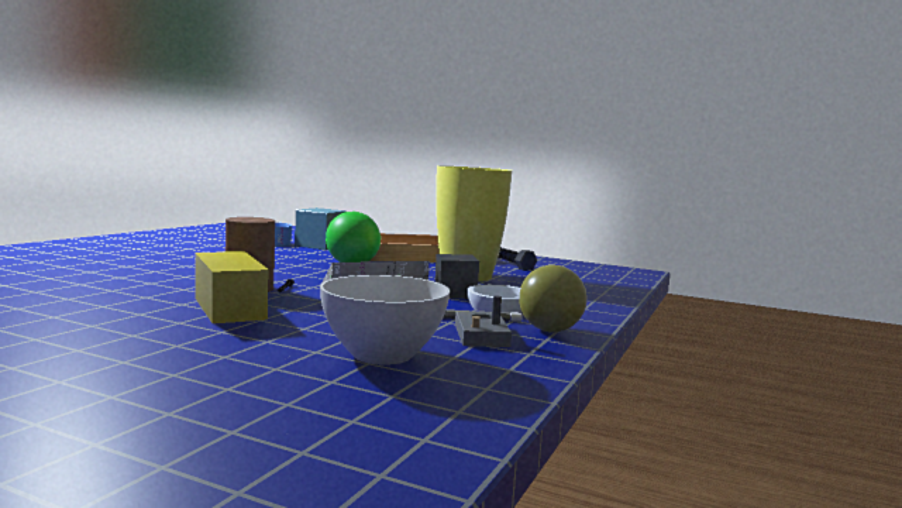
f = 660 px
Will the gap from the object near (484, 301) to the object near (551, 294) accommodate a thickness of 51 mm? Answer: No.
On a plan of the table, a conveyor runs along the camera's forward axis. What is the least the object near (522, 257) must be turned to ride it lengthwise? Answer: Approximately 30 degrees.
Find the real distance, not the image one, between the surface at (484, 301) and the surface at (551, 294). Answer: Approximately 93 mm.
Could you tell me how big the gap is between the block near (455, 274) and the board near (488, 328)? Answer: Approximately 100 mm.
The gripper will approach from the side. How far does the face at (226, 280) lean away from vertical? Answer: Approximately 0 degrees.
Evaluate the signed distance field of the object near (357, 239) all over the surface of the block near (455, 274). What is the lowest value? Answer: Approximately 122 mm.
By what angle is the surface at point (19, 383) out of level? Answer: Approximately 0 degrees.
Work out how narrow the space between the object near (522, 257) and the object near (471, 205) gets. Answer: Approximately 57 mm.
